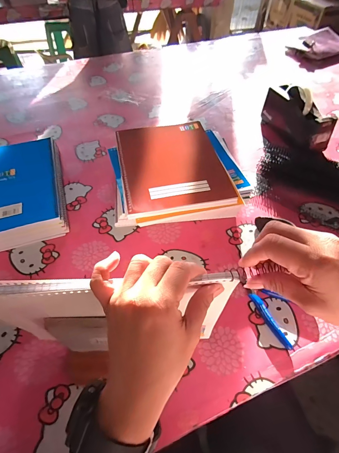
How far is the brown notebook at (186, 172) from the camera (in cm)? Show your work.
Edge pixels: (125, 213), (238, 193)
Physical size ≈ 23.6 cm
Size in the image = √((238 − 125)² + (213 − 193)²) = 115 px
Focal length ≈ 260 px
Depth = focal length × physical size ÷ size in the image = 260 × 23.6 ÷ 115 = 53.4 cm
